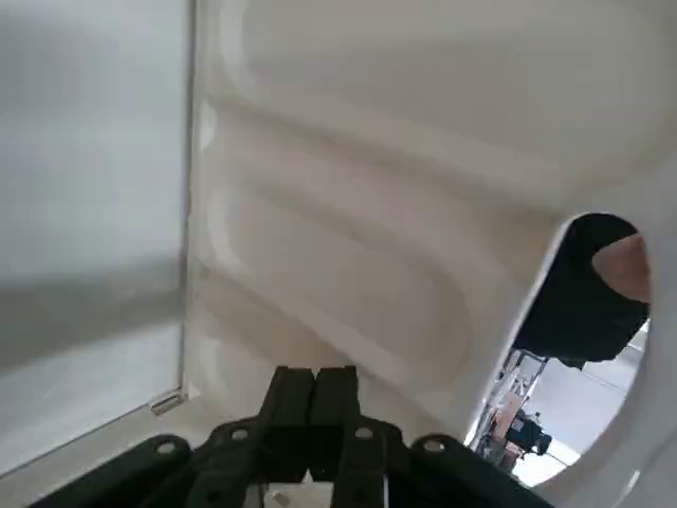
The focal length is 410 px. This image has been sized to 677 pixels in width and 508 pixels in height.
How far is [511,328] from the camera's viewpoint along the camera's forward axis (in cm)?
11.9

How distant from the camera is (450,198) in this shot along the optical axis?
0.121 meters

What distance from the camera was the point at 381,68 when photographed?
122 millimetres

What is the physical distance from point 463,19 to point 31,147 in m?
0.141

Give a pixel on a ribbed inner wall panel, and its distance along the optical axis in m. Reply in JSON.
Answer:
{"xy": [371, 212], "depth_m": 0.137}

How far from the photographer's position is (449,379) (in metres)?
0.134

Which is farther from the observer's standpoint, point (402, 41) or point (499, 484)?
point (402, 41)

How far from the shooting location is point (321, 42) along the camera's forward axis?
13.2 cm

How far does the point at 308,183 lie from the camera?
0.150 meters

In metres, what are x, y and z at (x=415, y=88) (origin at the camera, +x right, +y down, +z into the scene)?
(0.021, -0.049, 0.118)

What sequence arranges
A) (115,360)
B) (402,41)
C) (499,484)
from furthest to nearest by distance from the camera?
(115,360) → (402,41) → (499,484)

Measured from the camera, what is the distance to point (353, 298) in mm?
150

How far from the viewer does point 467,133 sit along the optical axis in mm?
113

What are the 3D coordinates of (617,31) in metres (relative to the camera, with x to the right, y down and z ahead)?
(0.062, -0.051, 0.091)

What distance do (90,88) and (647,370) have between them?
19.1 cm

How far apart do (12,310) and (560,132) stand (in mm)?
189

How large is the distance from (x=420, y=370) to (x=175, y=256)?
0.426 ft

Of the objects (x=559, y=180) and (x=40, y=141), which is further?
(x=40, y=141)
